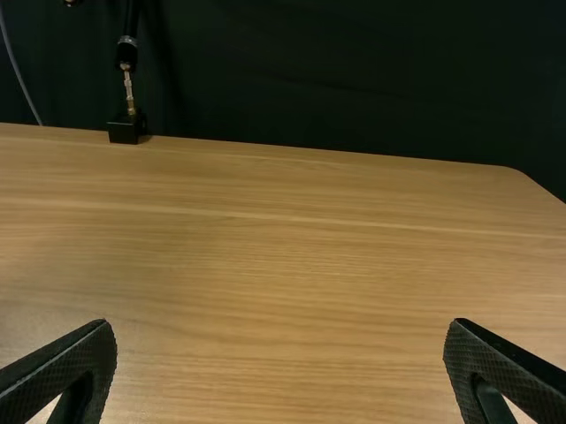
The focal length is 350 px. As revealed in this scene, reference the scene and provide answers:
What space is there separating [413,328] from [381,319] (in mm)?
28

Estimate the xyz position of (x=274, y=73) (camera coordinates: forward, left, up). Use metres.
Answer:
(0.637, 0.005, 0.261)

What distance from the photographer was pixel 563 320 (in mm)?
320

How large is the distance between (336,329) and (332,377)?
0.144 ft

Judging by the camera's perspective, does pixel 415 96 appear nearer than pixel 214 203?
No

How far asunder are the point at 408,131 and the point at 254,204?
0.40 meters

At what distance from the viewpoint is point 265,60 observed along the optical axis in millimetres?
628

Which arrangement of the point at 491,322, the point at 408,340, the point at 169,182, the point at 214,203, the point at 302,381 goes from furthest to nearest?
the point at 169,182
the point at 214,203
the point at 491,322
the point at 408,340
the point at 302,381

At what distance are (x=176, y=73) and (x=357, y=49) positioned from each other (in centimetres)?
33.8

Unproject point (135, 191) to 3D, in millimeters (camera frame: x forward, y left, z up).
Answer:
(442, 183, 29)

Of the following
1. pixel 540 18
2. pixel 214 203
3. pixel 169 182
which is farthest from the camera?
pixel 540 18

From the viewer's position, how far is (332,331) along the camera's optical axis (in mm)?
285

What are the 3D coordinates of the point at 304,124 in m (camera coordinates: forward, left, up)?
(0.682, -0.054, 0.176)

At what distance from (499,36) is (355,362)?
0.62m

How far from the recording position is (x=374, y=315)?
0.996ft

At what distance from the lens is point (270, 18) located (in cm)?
59.3

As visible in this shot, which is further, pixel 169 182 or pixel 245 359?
pixel 169 182

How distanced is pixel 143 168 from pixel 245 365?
34.7cm

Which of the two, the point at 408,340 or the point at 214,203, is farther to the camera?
the point at 214,203

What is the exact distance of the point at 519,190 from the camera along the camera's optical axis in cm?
55.2

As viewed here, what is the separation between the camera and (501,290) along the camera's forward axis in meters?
0.35

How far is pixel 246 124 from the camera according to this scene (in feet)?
2.26

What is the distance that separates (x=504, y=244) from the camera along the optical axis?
0.42m
